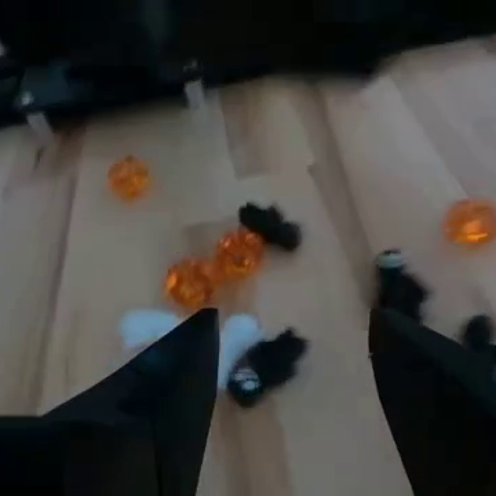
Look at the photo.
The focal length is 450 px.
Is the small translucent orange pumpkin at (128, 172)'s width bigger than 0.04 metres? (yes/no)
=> no
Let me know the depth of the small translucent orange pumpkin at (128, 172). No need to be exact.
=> about 0.25 metres
